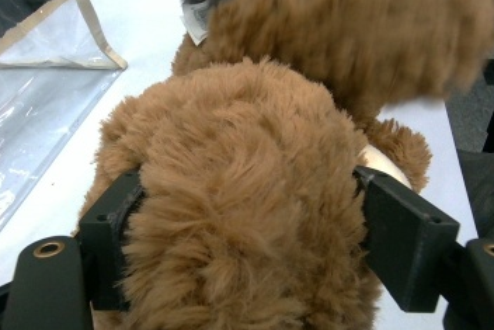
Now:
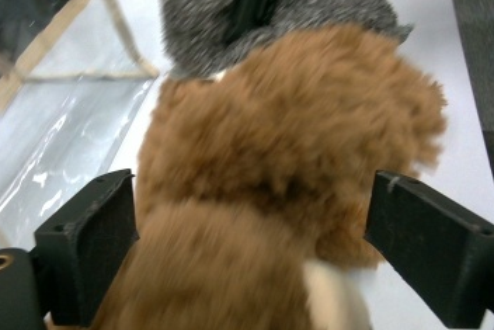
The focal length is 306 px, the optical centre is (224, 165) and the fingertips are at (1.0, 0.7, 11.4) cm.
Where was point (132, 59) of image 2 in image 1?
[100, 47]
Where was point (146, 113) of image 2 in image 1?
[108, 103]
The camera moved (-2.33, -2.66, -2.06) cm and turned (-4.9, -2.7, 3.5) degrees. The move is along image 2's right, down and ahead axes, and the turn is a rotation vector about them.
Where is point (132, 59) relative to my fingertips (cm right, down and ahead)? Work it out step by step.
Same point in image 1: (100, 47)
Lens distortion: small
Without the rotation = (100, 47) rotated by (4.9, 2.7, -3.5) degrees = (104, 26)
Parallax in y = 26 - 59 = -33 px
Pixels from centre = 26 - 165 = -139 px
Depth = (focal length * move down - pixels from centre * move ahead) / parallax = (306 * (-2.66) - (-139) * (-2.06)) / (-33) = (-813.96 - 286.34) / (-33) = -1100.3 / (-33) = 33.3 cm
Right of the camera = (x - centre x) * depth / focal length = (132 - 224) * 33.3 / 306 = -10.0 cm
Down from the camera = (y - centre y) * depth / focal length = (59 - 165) * 33.3 / 306 = -11.5 cm
Offset = (right, down, depth) - fingertips = (-10.0, -11.5, 33.3) - (1.0, 0.7, 11.4) = (-11.0, -12.2, 21.9) cm
Between the fingers? no
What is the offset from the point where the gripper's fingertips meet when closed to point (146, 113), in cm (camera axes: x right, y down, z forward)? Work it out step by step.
Same point in image 1: (108, 103)
Lens distortion: small
Without the rotation = (108, 103) rotated by (4.9, 2.7, -3.5) degrees = (118, 83)
Parallax in y = 83 - 113 = -30 px
Pixels from centre = 83 - 165 = -82 px
Depth = (focal length * move down - pixels from centre * move ahead) / parallax = (306 * (-2.66) - (-82) * (-2.06)) / (-30) = (-813.96 - 168.92) / (-30) = -982.88 / (-30) = 32.8 cm
Right of the camera = (x - centre x) * depth / focal length = (146 - 224) * 32.8 / 306 = -8.4 cm
Down from the camera = (y - centre y) * depth / focal length = (113 - 165) * 32.8 / 306 = -5.6 cm
Offset = (right, down, depth) - fingertips = (-8.4, -5.6, 32.8) - (1.0, 0.7, 11.4) = (-9.4, -6.3, 21.4) cm
Between the fingers? no
